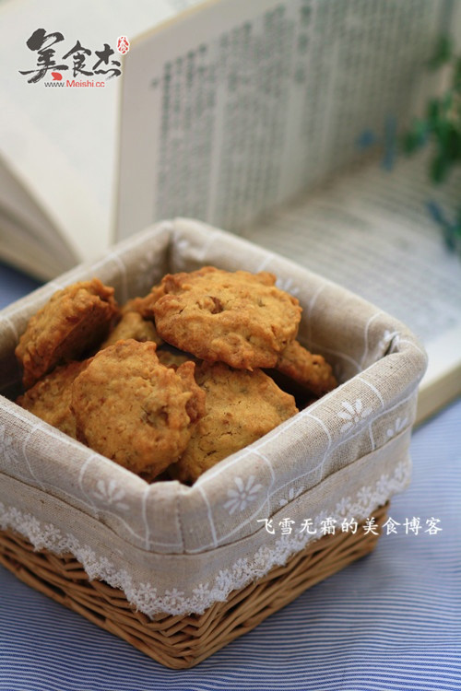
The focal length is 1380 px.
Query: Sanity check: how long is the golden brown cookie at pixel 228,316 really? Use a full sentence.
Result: The real-world length of the golden brown cookie at pixel 228,316 comes to approximately 58 millimeters.
